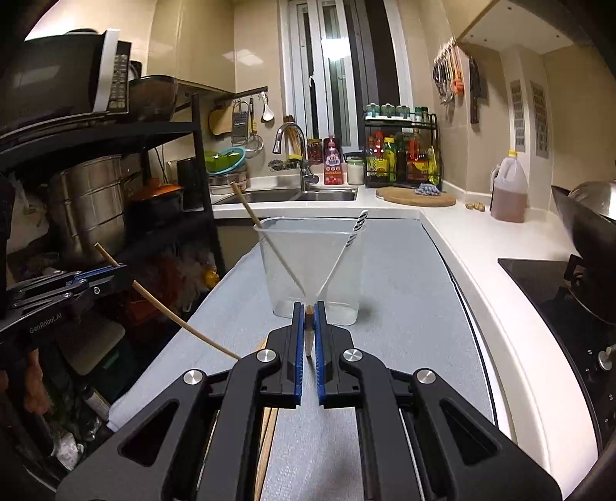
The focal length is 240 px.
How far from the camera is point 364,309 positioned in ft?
1.25

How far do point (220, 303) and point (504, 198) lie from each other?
35.38 inches

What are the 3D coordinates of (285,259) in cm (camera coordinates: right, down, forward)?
(-3.3, 1.3, 34.2)

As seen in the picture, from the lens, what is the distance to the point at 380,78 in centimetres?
110.4

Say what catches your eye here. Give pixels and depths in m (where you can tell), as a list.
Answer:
- white-handled utensil (352, 235): 0.301 m
- round cutting board (416, 198): 0.826 m
- sink (292, 194)
- clear container (312, 266)
- spice rack (400, 158): 1.107 m
- black shelf rack (115, 135)

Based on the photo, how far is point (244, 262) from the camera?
58.1 centimetres

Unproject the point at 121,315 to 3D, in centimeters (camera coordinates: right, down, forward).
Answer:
(-63.4, 21.8, 59.6)

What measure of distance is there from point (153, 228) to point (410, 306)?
2.806 feet

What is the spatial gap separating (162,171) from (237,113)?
0.65 meters

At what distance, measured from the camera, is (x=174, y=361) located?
28.4cm

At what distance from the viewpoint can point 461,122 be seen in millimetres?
713

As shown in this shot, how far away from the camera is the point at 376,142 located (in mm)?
1090

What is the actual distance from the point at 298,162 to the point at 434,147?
73.2 centimetres

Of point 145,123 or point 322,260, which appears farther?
point 145,123

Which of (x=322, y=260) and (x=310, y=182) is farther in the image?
(x=310, y=182)

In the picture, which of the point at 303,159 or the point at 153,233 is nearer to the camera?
the point at 153,233

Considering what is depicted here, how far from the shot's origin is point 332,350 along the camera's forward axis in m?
0.08

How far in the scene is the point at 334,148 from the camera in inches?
48.33
